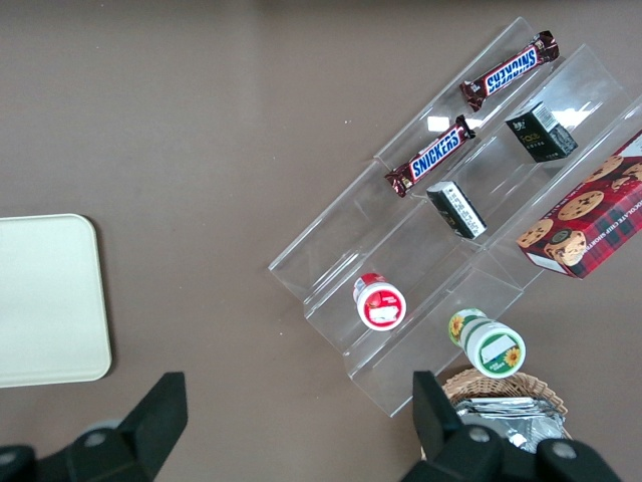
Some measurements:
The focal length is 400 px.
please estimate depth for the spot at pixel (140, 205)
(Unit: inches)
About 23.5 inches
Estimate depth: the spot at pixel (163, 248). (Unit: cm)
About 60.5 centimeters
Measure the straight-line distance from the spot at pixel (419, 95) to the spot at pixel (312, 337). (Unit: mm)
About 404 millimeters
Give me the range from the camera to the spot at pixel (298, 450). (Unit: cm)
About 65.3 centimeters
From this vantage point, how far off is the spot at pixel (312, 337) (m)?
About 0.629 meters
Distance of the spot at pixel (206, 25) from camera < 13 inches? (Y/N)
N
